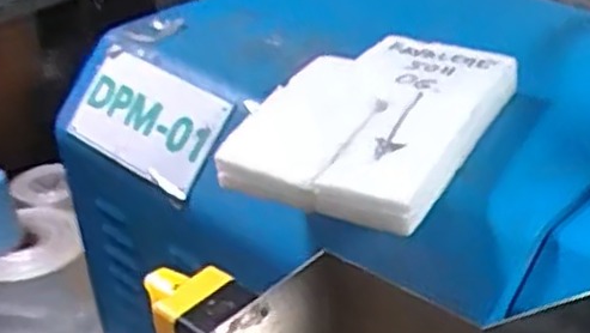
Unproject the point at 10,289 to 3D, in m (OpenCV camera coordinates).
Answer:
(-0.745, 0.328, 2.262)

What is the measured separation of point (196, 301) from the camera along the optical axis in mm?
728

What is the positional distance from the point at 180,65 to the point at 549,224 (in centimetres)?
52.4

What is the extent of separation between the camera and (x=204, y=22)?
111.0 cm

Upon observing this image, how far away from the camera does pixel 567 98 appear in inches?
37.53

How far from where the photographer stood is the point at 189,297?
730 mm

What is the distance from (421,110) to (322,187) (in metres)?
0.160

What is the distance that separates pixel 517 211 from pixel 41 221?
1987 mm

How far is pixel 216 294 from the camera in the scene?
28.62 inches

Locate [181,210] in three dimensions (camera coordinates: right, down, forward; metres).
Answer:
(-0.130, 0.052, 0.980)

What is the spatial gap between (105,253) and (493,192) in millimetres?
600

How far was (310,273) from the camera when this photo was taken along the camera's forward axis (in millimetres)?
783

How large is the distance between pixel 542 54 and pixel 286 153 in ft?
1.531

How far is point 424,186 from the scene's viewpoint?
28.86 inches

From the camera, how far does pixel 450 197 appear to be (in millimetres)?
835

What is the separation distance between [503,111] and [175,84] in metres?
0.401

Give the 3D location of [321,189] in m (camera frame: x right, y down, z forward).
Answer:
(0.025, 0.022, 0.753)

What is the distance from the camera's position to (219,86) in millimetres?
1073
